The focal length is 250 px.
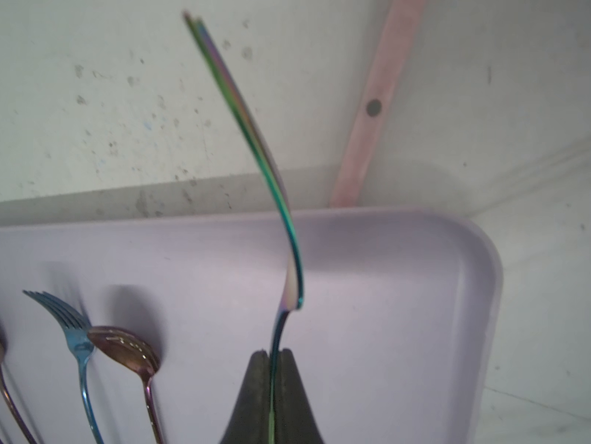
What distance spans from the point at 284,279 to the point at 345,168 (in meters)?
0.06

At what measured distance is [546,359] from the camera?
0.14m

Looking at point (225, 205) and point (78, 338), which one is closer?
point (225, 205)

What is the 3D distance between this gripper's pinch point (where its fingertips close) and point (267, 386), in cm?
2.1

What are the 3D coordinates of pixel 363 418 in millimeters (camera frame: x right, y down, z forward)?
(40, 109, 152)

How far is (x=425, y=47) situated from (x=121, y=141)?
0.15 metres

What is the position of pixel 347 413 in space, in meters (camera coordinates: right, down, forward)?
(0.030, 0.107, 0.152)

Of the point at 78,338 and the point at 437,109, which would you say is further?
the point at 78,338

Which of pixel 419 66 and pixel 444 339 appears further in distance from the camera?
pixel 444 339

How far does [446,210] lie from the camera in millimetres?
123

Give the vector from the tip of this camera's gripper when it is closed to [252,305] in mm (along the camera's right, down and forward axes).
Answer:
(-17, -7, 43)

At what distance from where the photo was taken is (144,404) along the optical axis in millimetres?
165

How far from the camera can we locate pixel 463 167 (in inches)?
4.65

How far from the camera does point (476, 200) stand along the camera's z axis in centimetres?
12.1

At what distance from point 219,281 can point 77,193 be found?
9.5 cm

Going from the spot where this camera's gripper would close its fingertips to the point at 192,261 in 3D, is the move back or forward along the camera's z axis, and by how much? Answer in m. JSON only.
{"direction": "forward", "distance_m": 0.039}

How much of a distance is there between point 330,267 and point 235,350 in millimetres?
75

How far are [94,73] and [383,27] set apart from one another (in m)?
0.14

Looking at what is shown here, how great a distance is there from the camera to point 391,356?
13.9cm

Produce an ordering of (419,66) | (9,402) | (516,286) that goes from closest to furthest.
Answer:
(419,66), (516,286), (9,402)

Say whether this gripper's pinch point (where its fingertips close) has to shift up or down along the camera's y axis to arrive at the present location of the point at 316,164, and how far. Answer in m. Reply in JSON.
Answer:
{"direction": "up", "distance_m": 0.076}

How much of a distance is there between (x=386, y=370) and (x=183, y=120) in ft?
0.54

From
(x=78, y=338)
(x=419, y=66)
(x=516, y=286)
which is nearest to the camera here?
(x=419, y=66)

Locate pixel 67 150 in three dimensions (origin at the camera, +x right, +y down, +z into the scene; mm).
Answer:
(-127, -37, 128)

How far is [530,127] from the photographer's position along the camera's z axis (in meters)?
0.11

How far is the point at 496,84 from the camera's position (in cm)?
11.0

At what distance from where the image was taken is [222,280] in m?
0.14
